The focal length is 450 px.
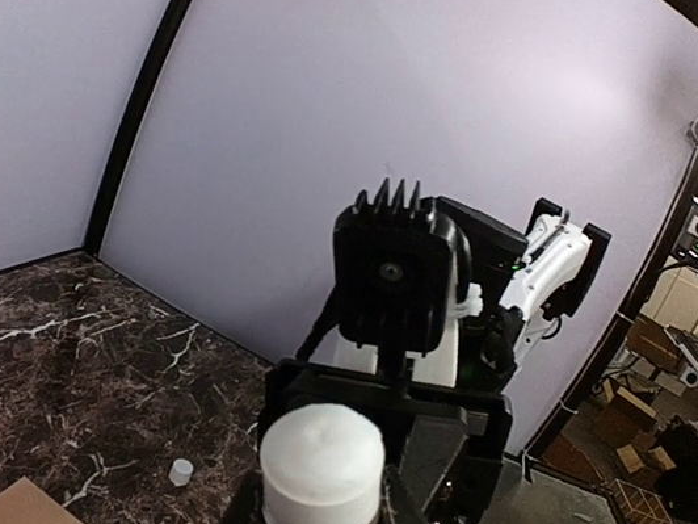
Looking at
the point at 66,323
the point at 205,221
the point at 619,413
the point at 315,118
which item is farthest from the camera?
the point at 619,413

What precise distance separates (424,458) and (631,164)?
76.0cm

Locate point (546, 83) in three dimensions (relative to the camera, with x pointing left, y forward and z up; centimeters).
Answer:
(-34.2, 67.9, 29.9)

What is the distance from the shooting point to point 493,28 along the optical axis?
67.4 centimetres

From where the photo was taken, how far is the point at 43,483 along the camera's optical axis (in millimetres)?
342

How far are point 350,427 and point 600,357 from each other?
0.84 metres

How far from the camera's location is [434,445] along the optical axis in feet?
0.46

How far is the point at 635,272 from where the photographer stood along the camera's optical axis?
71.8cm

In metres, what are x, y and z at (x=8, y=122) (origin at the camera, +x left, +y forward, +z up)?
(0.502, 0.511, 0.205)

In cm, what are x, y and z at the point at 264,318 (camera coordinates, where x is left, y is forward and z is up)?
(16.2, 85.3, -10.9)

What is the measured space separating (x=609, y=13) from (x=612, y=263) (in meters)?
0.45

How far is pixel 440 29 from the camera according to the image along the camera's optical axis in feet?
2.26

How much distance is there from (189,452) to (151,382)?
0.432 ft

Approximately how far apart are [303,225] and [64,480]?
0.57 meters

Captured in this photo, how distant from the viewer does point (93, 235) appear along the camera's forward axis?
85.6cm

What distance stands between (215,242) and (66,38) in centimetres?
46.4

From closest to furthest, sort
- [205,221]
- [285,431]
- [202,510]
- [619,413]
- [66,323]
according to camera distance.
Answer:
[285,431], [202,510], [66,323], [205,221], [619,413]

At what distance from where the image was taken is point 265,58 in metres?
0.75

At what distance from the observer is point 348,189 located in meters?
0.78

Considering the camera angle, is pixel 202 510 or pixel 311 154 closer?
pixel 202 510

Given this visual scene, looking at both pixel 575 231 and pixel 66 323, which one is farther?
pixel 66 323

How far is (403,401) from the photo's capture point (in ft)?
0.54

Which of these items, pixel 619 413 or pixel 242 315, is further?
pixel 619 413
